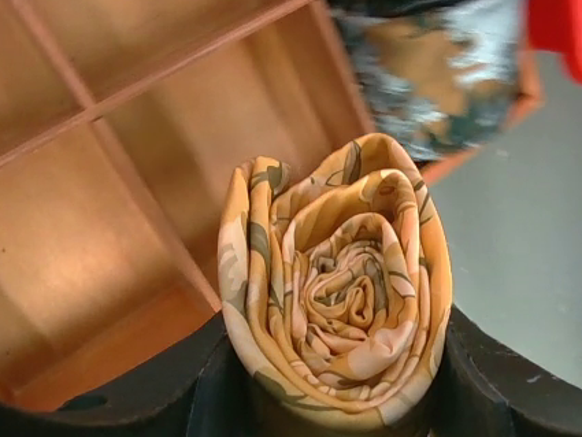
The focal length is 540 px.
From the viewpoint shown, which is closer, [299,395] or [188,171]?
[299,395]

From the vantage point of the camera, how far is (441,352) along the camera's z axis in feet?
0.344

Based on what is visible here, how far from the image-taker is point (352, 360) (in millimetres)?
98

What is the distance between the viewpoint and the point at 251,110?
0.232m

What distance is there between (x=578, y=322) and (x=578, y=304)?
0.61 inches

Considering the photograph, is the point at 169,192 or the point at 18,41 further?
the point at 169,192

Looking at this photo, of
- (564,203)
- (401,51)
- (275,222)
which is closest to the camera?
(275,222)

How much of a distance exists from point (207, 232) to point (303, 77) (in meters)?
0.078

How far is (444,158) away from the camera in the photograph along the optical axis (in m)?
0.221

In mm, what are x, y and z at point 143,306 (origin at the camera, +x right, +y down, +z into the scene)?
(-63, 38, 234)

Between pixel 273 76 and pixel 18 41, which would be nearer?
pixel 18 41

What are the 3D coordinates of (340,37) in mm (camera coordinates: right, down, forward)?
(18, -66, 196)

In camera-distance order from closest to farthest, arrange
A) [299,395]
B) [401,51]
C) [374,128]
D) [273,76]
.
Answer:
[299,395], [401,51], [374,128], [273,76]

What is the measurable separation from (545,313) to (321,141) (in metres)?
0.221

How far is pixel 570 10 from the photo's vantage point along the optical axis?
20.1 centimetres

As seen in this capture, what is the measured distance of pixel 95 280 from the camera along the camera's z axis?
8.78 inches

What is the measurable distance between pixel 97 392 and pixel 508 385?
0.063 metres

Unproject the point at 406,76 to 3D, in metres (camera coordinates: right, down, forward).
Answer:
(0.042, -0.051, 0.191)

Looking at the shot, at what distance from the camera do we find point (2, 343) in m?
0.214

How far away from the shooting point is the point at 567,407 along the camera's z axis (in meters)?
0.069

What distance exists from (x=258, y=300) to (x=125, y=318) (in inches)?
5.65

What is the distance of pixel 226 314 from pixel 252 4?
15.8 centimetres

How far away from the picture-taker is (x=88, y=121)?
0.554 ft
